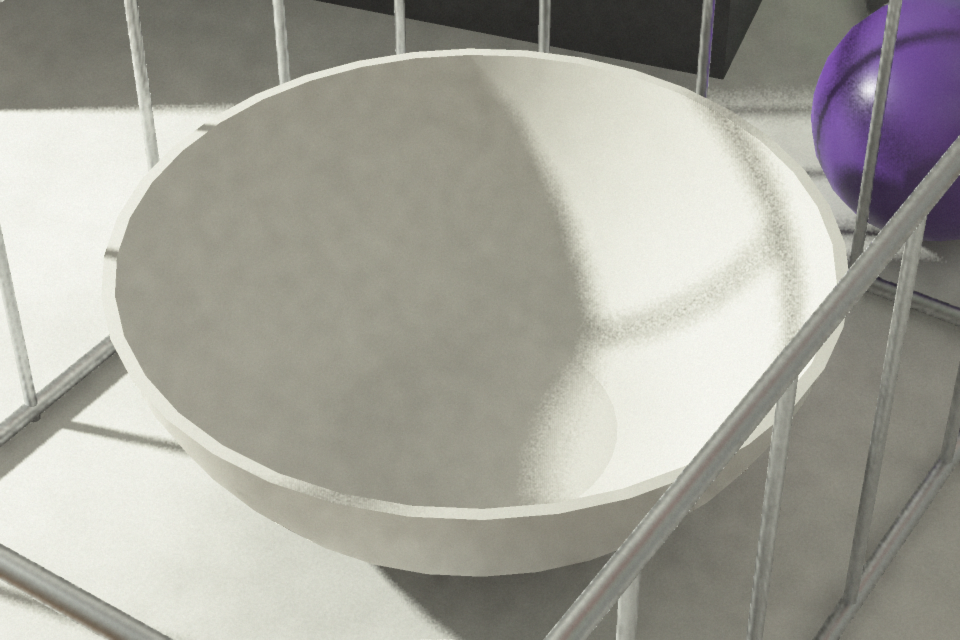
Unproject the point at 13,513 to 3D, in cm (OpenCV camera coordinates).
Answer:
(-11.2, 4.6, 46.6)

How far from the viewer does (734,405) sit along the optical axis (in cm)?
46.2

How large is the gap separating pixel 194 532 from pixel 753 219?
156 millimetres

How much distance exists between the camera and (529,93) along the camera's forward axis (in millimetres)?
511

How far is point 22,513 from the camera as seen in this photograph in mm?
466

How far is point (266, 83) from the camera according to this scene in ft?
1.986

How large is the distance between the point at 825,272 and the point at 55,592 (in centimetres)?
21.8

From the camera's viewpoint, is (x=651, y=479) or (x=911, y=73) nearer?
(x=651, y=479)

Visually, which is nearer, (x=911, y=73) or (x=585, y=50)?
(x=911, y=73)

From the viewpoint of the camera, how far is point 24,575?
0.958 ft

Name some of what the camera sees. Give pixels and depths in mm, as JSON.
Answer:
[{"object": "bowl", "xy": [466, 301], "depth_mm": 515}]

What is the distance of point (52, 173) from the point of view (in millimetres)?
570

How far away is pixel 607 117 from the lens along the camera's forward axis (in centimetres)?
50.7

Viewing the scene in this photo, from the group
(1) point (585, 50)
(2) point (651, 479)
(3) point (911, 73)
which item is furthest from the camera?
(1) point (585, 50)

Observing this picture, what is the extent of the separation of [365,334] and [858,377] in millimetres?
128

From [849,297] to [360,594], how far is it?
0.155 meters

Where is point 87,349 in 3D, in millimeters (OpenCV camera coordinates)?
(-103, 8, 511)

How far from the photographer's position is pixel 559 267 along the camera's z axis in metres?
0.514
